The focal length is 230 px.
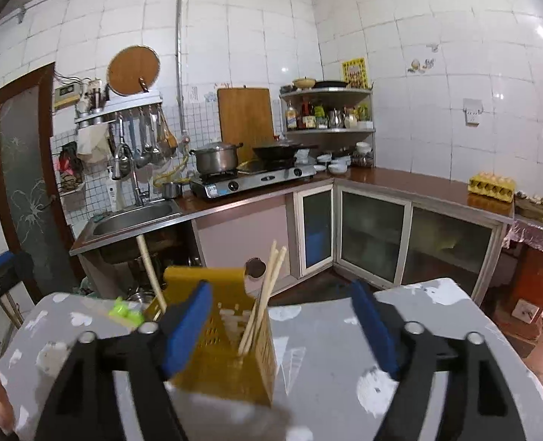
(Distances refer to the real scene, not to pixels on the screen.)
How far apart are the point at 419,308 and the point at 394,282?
1.04 metres

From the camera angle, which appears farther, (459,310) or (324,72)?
(324,72)

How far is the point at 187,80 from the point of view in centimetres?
131.7

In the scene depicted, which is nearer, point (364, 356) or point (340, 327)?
point (364, 356)

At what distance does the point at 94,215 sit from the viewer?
1211 mm

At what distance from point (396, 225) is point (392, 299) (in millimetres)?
912

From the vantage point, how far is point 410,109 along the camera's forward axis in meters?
1.33

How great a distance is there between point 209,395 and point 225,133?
1.59 m

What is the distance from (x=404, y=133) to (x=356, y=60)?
77.4 centimetres

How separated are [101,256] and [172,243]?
17.43 inches

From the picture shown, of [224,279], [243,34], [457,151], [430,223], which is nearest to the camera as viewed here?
[224,279]

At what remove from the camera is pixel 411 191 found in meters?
1.03

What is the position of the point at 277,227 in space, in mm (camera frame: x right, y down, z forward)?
(33, 41, 1381)

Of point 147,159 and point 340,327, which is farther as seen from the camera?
point 147,159

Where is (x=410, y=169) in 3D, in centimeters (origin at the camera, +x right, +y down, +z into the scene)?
(104.0, -38.5, 149.7)

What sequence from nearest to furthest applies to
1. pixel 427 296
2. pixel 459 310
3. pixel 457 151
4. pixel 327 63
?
pixel 459 310, pixel 427 296, pixel 457 151, pixel 327 63

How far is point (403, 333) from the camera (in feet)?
0.22

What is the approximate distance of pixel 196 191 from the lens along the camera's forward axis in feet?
4.23

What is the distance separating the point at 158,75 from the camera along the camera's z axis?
3.901 feet

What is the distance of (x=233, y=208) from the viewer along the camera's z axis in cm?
118.3

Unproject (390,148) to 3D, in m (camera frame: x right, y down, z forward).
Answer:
(0.930, -0.566, 1.598)

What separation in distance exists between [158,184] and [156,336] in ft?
4.88

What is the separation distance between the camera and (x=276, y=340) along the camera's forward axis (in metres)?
0.34
